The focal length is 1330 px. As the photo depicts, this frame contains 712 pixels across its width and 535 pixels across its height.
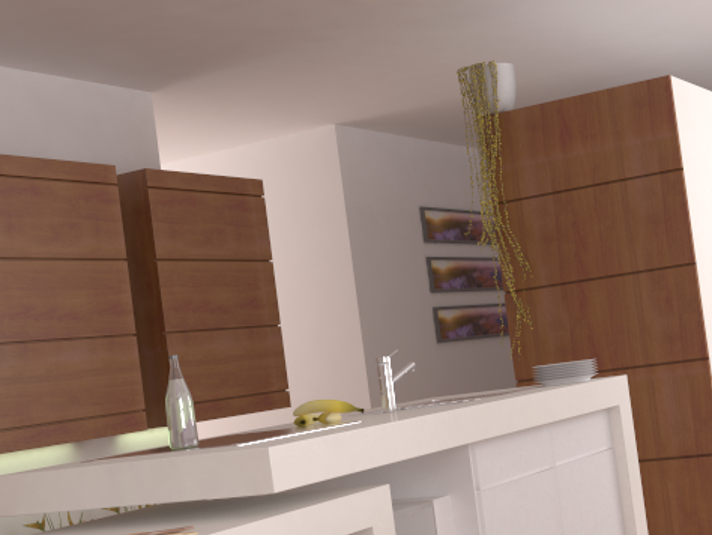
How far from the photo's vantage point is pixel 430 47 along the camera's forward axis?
670 cm

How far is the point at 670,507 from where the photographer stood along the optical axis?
18.1 feet

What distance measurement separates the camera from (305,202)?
8.59 m

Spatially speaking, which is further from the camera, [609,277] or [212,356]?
[212,356]

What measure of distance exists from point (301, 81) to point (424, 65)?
659 millimetres

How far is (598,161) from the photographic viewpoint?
18.6 feet

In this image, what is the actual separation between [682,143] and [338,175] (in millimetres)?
3266

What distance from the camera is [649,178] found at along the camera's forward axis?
18.2ft

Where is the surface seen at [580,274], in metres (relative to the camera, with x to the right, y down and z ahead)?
(0.98, 0.03, 5.73)

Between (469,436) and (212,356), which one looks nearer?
(469,436)

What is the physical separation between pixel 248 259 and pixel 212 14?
5.10 ft

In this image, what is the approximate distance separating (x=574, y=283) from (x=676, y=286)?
0.48m

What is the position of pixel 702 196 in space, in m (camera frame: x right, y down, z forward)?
(1.50, -0.31, 5.67)

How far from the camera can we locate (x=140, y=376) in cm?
608

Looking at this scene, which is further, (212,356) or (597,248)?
(212,356)

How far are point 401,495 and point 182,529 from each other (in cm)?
117

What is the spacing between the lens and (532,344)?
5.85 metres

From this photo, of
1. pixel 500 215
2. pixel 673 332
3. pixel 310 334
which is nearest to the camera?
pixel 673 332

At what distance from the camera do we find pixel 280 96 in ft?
24.6

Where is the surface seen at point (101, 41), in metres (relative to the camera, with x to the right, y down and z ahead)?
(-1.09, -0.98, 5.95)

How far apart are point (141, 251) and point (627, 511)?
278 cm

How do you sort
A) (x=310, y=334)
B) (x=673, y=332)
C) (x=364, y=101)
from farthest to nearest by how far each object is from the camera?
1. (x=310, y=334)
2. (x=364, y=101)
3. (x=673, y=332)

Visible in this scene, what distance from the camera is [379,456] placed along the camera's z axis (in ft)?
10.7
